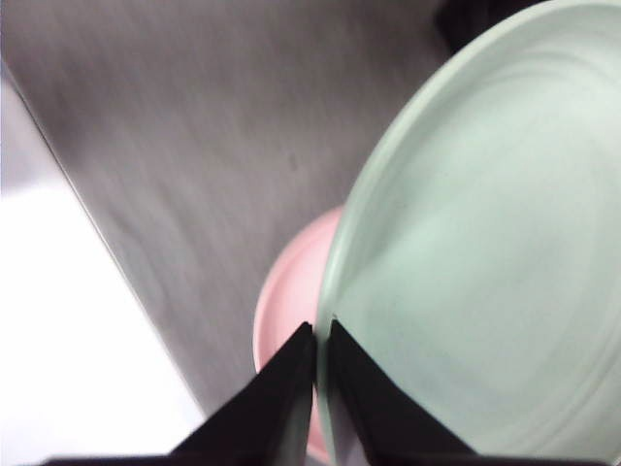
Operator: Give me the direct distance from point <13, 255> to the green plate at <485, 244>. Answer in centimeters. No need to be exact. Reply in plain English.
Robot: Roughly 33 cm in a straight line.
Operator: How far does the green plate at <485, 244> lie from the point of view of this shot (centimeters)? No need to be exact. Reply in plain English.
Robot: Around 14 cm.
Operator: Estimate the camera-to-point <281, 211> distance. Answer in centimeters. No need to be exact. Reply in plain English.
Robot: About 34 cm from the camera.
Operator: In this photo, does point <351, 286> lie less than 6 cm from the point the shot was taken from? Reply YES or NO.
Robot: NO
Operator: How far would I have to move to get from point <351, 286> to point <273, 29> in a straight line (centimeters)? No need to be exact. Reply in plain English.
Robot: I'd say 29 cm.
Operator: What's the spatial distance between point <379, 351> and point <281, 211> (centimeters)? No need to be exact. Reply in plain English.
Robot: Roughly 22 cm.
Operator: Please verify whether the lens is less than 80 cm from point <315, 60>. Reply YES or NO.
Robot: YES
